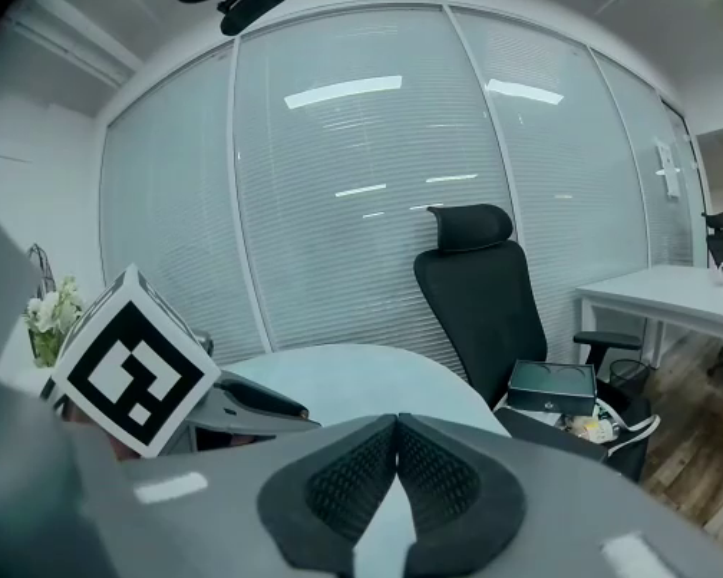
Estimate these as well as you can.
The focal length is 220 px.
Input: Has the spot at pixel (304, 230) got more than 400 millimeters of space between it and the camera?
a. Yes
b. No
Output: a. Yes
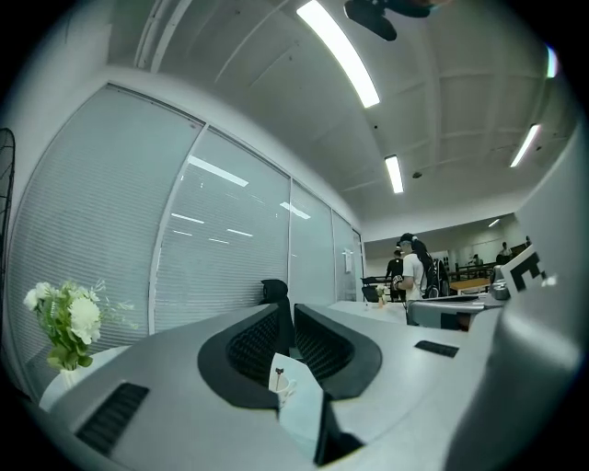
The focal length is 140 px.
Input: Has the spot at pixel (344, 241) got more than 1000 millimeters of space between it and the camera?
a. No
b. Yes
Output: b. Yes
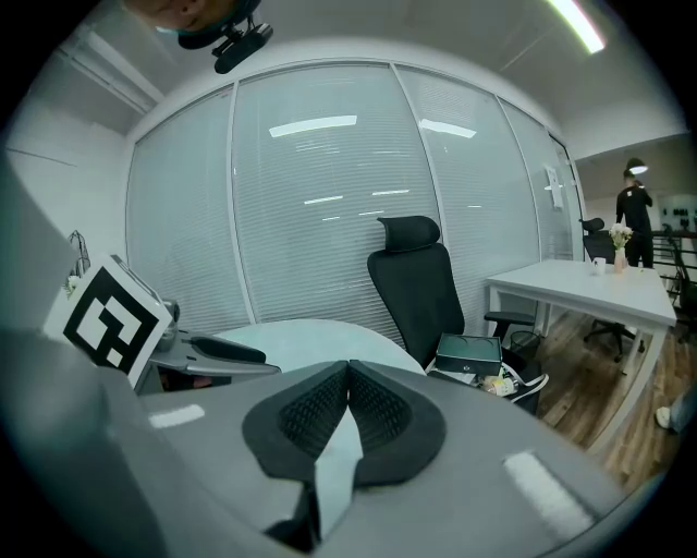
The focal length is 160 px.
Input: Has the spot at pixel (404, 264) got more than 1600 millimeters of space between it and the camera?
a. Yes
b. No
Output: b. No
